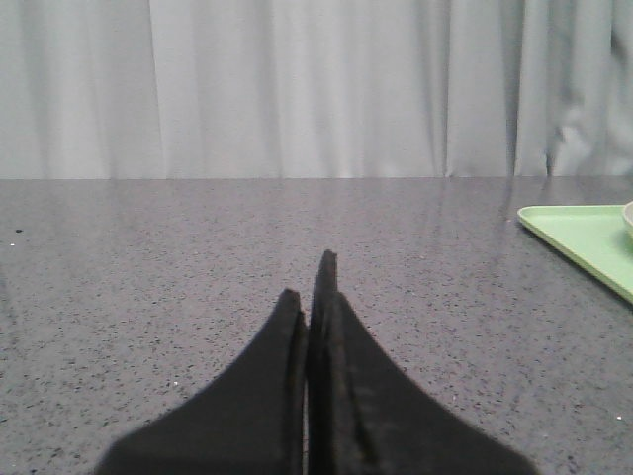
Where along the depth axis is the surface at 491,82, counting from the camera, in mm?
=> 716 mm
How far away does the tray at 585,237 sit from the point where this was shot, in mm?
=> 495 mm
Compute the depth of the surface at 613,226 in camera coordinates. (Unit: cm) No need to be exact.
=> 53 cm
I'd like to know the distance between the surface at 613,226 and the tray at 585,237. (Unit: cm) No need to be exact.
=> 6 cm
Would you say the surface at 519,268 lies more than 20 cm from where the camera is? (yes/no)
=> yes
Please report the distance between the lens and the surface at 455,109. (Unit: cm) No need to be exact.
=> 73 cm
